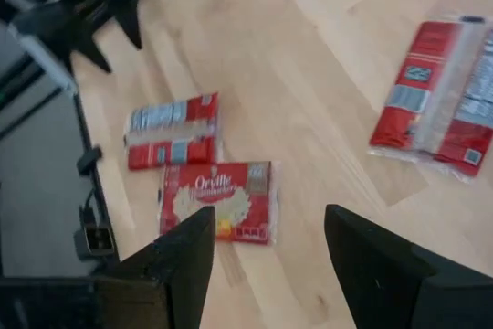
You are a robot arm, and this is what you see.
> How far is the lone packet located at (449, 87) laterally from where the fingertips are?
a. 21.4 centimetres to the right
b. 21.4 centimetres to the left
a.
> From the camera's perspective on the wrist, up or down to point at the lone packet located at (449, 87)?
a. down
b. up
b.
> How far is the lone packet located at (449, 87) beyond where the jaws currently end, along the gripper axis?
a. 32.9 centimetres
b. 22.9 centimetres
c. 47.5 centimetres
b.
